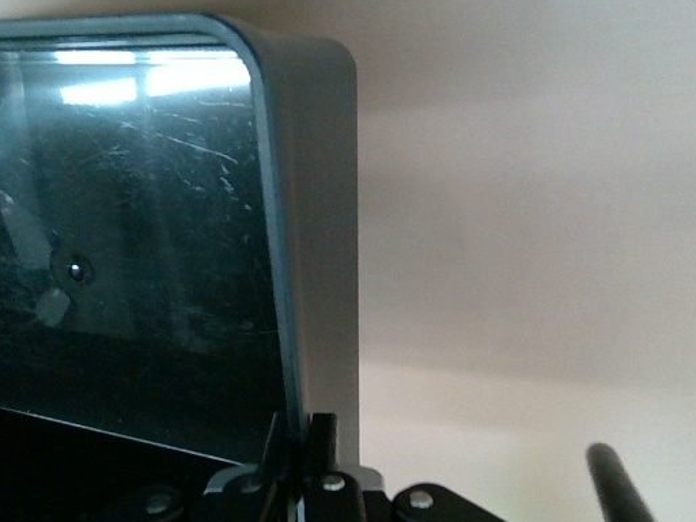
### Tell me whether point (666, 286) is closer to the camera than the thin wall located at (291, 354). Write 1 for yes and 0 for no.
0

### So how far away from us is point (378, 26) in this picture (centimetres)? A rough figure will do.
27 centimetres

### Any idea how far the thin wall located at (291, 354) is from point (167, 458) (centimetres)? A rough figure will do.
20 centimetres

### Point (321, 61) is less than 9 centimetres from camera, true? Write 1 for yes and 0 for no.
0

